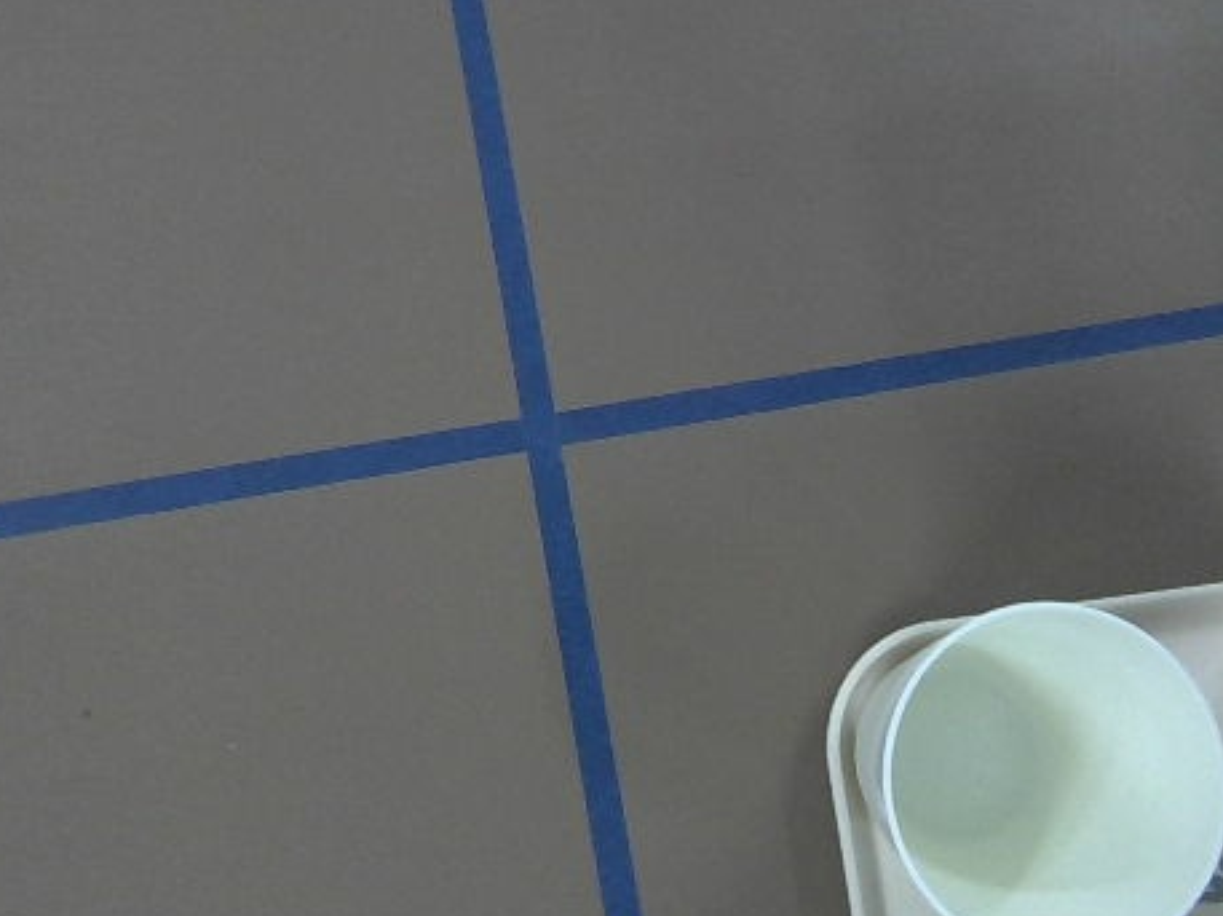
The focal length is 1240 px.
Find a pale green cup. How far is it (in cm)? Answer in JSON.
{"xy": [1058, 780], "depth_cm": 35.1}
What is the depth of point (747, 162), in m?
0.39
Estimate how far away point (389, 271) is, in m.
0.38
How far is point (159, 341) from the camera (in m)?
0.37
